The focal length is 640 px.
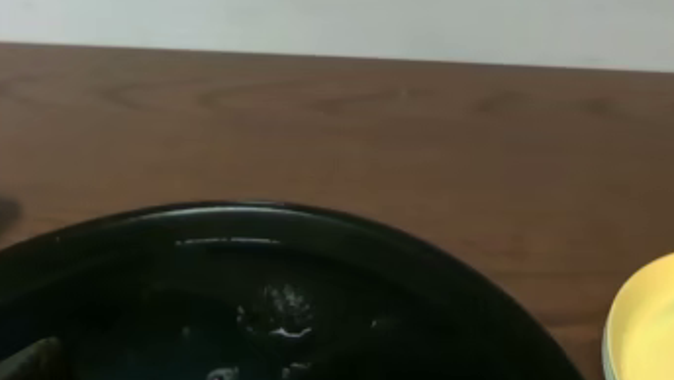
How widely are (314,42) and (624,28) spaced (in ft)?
0.951

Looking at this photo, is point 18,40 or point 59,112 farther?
point 18,40

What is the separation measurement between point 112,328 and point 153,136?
207 mm

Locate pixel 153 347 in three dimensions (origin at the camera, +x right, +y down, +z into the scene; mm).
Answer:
(-87, 75, 316)

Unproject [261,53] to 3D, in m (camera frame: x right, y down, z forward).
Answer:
(-0.074, -0.136, 0.629)

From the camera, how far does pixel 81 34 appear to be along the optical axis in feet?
2.142

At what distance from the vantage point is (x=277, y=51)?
0.624 m

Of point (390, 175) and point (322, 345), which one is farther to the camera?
point (390, 175)

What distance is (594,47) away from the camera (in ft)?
1.880

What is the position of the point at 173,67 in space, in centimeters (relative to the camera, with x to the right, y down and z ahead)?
(-15.5, -11.7, 60.8)

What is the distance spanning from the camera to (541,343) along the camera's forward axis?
0.287 metres

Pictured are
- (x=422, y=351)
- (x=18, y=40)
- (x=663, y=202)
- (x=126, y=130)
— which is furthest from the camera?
(x=18, y=40)

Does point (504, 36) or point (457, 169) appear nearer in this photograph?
point (457, 169)

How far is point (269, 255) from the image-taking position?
364 mm

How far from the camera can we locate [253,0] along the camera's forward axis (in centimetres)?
60.0

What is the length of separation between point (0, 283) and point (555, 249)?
0.310 m

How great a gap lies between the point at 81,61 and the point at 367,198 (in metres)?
0.365

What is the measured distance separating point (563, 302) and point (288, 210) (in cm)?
16.1

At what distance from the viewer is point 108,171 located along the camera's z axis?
1.508 feet

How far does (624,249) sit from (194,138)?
1.034ft

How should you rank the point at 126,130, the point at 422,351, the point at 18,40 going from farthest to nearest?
the point at 18,40
the point at 126,130
the point at 422,351

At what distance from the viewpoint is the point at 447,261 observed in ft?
1.100

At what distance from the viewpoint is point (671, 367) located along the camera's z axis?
0.928 feet
